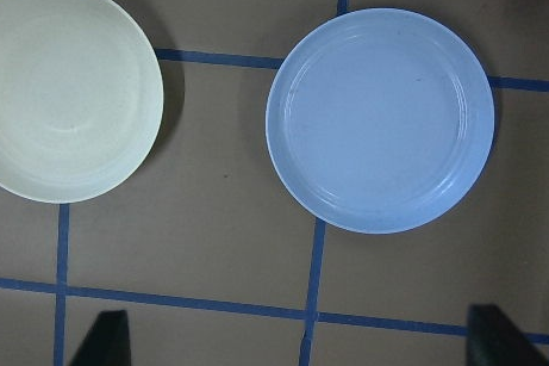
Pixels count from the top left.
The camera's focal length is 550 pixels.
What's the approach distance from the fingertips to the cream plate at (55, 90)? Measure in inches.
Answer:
around 14.2 in
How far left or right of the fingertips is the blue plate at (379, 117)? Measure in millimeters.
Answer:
103 mm right
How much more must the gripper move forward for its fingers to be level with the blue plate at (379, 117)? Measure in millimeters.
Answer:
around 353 mm
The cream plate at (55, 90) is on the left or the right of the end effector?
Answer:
left
